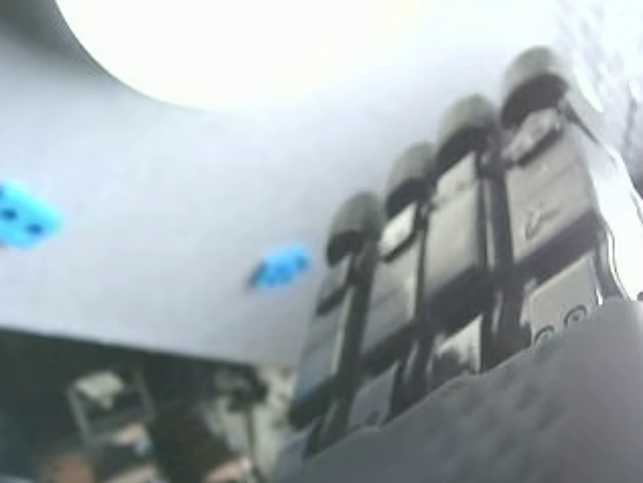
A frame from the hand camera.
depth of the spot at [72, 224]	372 millimeters
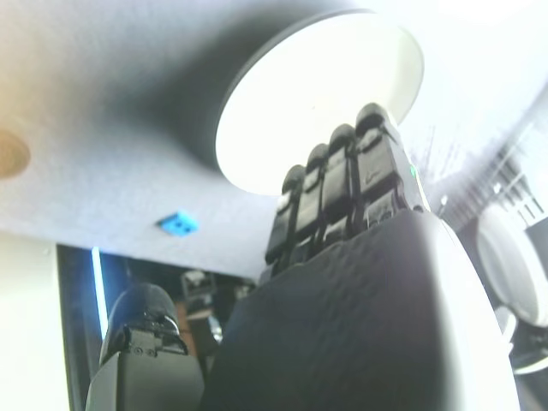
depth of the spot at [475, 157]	538 millimeters
